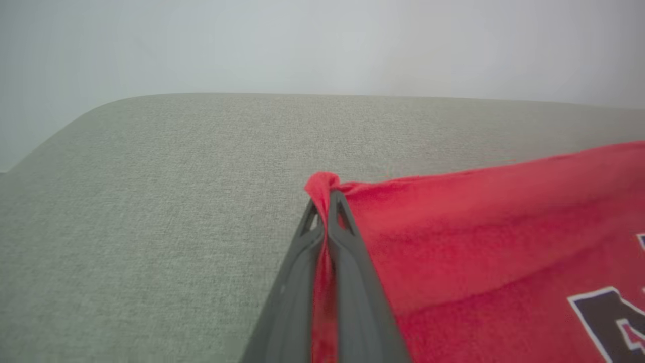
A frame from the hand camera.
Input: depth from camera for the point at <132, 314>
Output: 123 millimeters
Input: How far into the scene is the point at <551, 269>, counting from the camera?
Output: 147 millimeters
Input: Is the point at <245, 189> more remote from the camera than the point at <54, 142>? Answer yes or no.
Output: no
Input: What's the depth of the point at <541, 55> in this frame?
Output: 456 millimeters
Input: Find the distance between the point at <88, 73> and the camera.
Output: 446 millimeters
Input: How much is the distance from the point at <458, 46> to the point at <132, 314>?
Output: 585 millimeters
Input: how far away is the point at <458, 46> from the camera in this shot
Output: 445 millimeters
